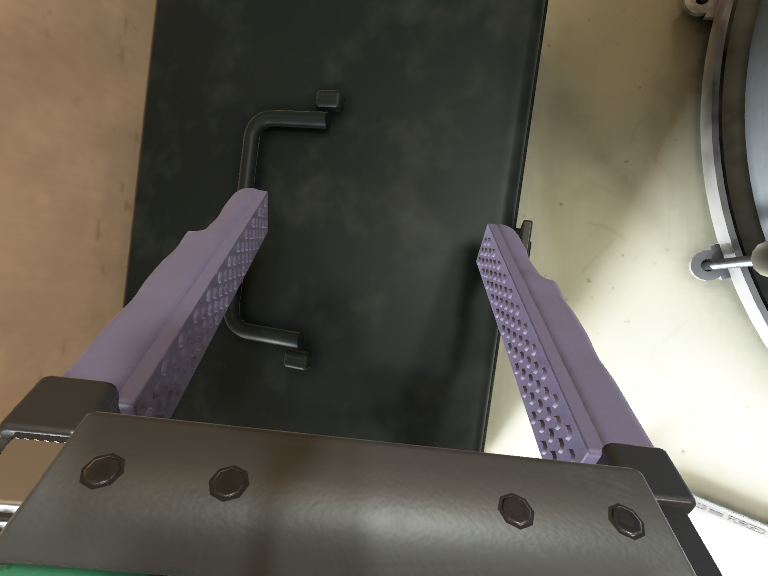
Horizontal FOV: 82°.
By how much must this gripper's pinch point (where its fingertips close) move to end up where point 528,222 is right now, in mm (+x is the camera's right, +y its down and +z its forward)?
(63, -4, 17)

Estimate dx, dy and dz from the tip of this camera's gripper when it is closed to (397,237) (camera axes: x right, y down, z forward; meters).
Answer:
(0.009, 0.000, 0.035)

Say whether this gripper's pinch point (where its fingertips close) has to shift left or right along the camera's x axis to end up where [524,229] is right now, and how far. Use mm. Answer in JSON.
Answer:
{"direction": "right", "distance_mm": 61}

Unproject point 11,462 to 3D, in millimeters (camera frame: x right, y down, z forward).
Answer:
(-52, 24, 61)

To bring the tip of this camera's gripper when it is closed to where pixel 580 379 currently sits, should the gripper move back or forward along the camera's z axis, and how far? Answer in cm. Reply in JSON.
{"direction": "back", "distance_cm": 7.0}

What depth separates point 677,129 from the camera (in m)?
0.290

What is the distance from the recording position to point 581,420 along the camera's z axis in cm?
8.8

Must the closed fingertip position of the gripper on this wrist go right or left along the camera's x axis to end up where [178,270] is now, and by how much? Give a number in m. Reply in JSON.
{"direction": "left", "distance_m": 0.048}

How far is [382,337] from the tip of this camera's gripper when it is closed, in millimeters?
59

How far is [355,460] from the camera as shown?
0.198 ft

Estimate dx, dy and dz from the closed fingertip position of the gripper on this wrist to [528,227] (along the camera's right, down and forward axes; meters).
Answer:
(0.063, -0.002, 0.017)

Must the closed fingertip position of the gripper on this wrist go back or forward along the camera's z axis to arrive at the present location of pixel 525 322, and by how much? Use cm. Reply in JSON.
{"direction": "back", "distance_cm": 4.9}

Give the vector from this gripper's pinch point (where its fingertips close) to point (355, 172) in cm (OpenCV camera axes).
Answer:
(-1.1, -3.1, 4.0)

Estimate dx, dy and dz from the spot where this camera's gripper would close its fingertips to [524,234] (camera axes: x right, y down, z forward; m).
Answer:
(0.061, 0.001, 0.017)

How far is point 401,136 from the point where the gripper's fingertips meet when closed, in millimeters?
58

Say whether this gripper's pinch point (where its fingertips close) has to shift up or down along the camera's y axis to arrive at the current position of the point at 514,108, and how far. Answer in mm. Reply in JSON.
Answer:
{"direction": "up", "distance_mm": 54}

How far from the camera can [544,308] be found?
119 millimetres
